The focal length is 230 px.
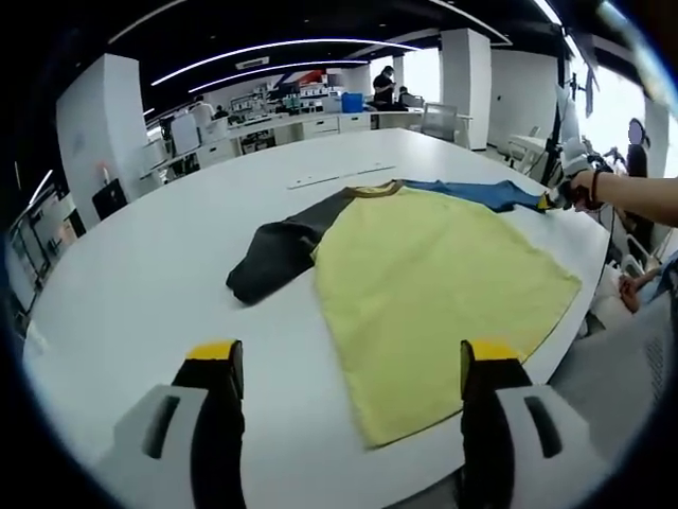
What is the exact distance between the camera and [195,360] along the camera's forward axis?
73 mm

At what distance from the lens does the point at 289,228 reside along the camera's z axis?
0.335 meters

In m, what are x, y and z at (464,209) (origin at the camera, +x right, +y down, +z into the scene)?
(0.218, -0.076, 0.380)

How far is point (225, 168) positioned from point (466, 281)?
933 mm

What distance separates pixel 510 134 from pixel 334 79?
175.23 inches

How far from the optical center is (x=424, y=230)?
1.101 feet

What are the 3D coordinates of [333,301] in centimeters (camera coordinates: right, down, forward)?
(-1.8, 5.8, 24.6)

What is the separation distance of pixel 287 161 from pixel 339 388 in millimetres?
720

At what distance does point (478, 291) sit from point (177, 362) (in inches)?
14.56

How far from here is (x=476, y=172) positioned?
56.1 centimetres

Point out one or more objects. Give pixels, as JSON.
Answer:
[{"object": "table", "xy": [137, 287]}]

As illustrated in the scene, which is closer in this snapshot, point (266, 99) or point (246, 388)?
point (246, 388)

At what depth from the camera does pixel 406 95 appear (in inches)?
155.51

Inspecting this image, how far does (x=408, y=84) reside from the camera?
15.552 ft

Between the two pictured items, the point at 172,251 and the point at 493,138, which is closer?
the point at 172,251

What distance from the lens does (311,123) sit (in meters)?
2.081

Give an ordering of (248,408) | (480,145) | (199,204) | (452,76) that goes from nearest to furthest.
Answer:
1. (248,408)
2. (199,204)
3. (452,76)
4. (480,145)

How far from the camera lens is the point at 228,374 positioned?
0.232 feet
